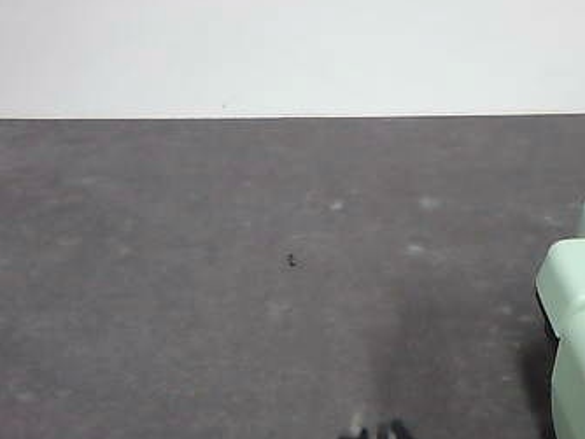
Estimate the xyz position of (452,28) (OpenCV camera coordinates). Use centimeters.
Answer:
(13.7, -16.3, 67.9)

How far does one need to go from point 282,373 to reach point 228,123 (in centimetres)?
38.0

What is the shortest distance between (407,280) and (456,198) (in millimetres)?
123

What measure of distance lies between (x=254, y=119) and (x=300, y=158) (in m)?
0.11

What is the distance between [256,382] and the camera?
362 millimetres

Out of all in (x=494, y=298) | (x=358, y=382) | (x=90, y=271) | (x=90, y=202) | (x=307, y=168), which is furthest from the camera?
(x=307, y=168)

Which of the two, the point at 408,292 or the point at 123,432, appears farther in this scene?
the point at 408,292

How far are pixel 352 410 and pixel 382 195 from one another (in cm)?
23.6

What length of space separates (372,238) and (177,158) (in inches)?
8.02

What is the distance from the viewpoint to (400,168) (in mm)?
594

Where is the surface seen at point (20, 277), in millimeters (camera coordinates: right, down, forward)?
(-151, 33, 463)

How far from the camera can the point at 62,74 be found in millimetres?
700

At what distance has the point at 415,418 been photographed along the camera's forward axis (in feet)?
1.09

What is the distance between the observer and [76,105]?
71.1cm

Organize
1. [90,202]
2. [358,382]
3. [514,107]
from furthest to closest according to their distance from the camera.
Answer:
[514,107], [90,202], [358,382]

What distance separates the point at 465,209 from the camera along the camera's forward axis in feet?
1.72

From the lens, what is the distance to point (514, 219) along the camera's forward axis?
0.51m

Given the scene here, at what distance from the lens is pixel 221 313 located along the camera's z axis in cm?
41.8

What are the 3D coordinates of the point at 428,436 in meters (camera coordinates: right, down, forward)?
(0.056, 0.091, 0.323)

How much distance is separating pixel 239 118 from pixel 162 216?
8.19 inches

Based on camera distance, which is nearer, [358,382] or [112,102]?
[358,382]

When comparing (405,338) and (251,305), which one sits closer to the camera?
(405,338)

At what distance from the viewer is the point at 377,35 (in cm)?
68.3
